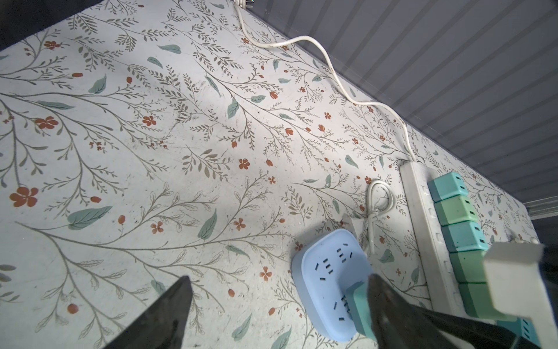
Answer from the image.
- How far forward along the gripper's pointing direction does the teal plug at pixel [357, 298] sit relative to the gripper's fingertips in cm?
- 6.3 cm
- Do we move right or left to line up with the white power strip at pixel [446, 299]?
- Right
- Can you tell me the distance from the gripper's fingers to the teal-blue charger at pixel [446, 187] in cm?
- 39.9 cm
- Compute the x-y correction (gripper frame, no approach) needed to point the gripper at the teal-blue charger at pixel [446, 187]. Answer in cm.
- 30.5 cm to the right and 8.9 cm down
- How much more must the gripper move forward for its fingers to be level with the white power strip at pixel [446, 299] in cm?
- 11.8 cm
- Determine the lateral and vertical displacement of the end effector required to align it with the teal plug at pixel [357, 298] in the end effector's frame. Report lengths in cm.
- 8.1 cm to the right and 10.8 cm down
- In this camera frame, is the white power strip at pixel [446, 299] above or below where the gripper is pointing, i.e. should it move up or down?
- Down
